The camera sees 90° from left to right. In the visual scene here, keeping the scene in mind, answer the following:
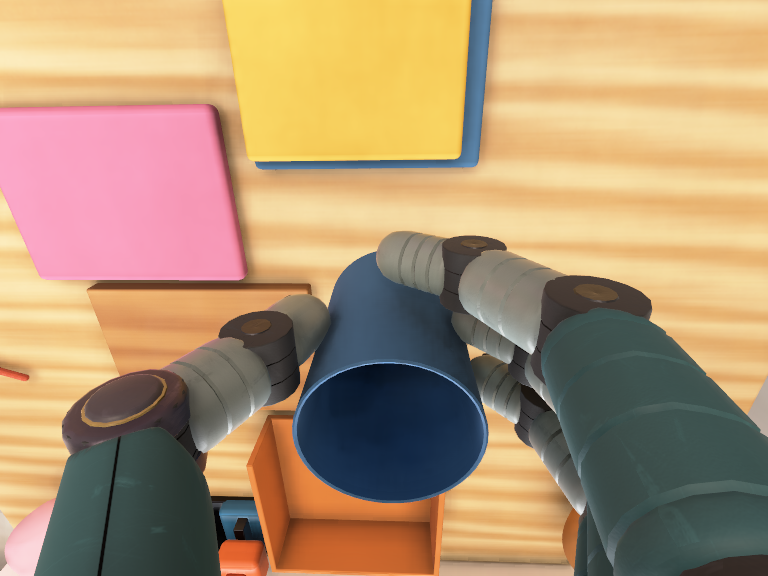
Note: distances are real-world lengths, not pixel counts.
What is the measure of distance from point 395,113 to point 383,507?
0.560m

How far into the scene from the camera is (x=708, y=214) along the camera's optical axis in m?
0.396

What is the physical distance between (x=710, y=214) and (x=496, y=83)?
0.866 ft

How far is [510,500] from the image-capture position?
598mm

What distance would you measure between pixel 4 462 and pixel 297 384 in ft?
2.446

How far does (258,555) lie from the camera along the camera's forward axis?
1.819 feet

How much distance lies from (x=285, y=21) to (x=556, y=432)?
1.142 feet

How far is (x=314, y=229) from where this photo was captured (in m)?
0.420

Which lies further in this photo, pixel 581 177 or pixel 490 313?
pixel 581 177

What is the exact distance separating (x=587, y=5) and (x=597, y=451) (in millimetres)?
394

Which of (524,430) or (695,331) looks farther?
(695,331)

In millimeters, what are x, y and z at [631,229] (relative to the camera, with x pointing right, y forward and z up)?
(263, 406, 62)

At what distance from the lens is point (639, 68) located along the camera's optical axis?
34.3cm

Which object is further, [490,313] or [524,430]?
[524,430]

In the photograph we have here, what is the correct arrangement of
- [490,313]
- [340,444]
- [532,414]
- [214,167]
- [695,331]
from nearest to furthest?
[490,313]
[532,414]
[340,444]
[214,167]
[695,331]

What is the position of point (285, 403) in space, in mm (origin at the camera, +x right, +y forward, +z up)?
(-130, 504, -152)

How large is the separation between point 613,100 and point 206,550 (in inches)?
17.19

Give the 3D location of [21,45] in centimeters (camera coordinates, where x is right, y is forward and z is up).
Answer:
(-33.6, 35.4, 22.5)

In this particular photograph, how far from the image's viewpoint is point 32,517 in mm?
534

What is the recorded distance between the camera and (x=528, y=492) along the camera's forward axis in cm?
58.8

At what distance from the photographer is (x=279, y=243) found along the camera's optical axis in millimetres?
428

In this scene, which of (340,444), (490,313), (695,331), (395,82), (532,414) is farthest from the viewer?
(695,331)

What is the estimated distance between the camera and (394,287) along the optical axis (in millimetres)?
206
